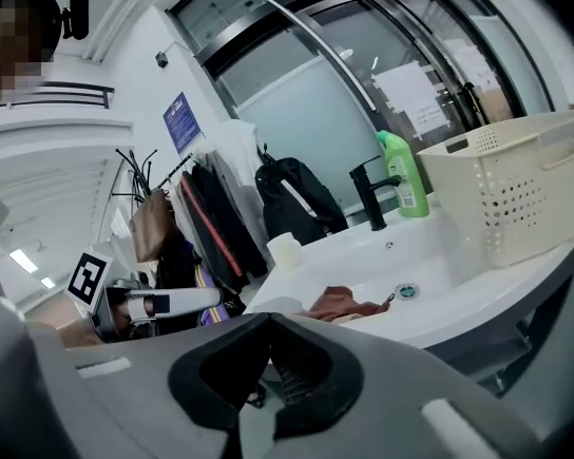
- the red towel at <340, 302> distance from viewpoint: 377 mm
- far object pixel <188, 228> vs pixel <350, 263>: Pixel <188, 228>
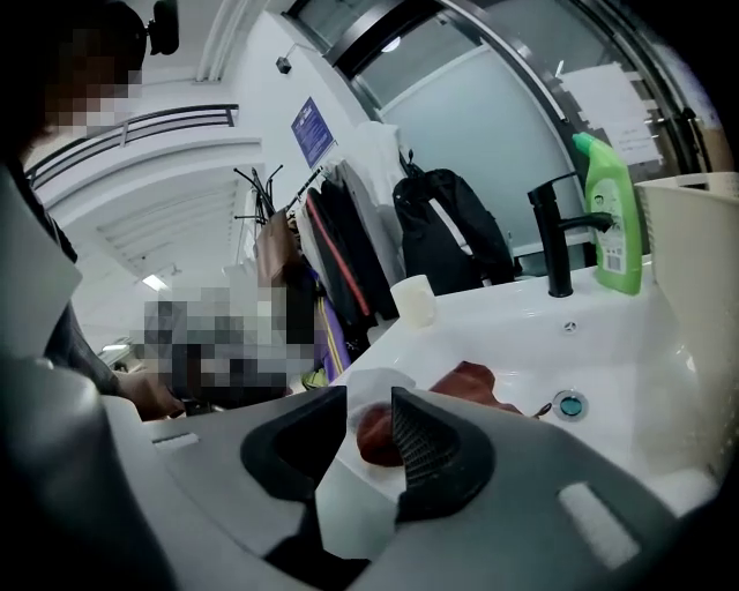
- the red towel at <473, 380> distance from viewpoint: 277 mm
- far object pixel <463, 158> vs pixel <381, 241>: Pixel <463, 158>
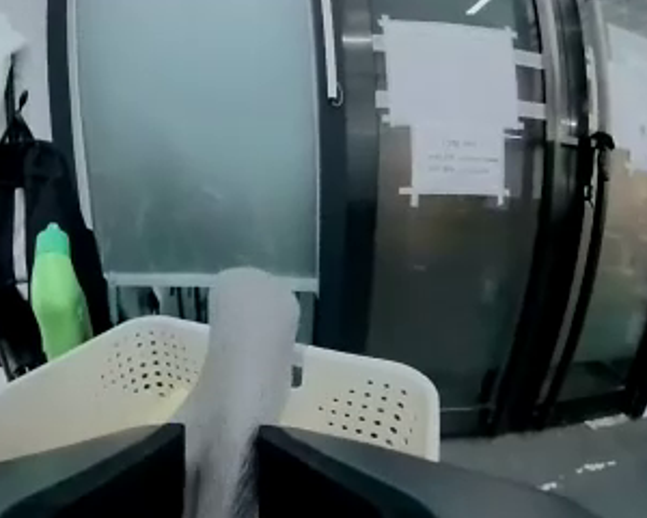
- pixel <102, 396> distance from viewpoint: 212 mm
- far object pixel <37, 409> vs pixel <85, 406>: Pixel <85, 406>
